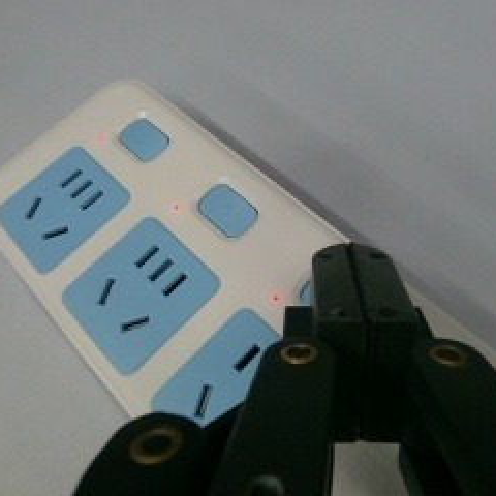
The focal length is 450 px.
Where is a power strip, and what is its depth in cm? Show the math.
Location: (158, 242)
Endpoints: (73, 344), (224, 145)
Apparent span = sqrt((224 - 73)**2 + (344 - 145)**2) = 250 px
Real span ~ 7.0 cm
Distance = focal length * real span / apparent span = 450 * 7.0 / 250 = 12.6 cm
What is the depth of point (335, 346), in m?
0.076
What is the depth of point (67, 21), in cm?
22.0
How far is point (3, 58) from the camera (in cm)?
21.7
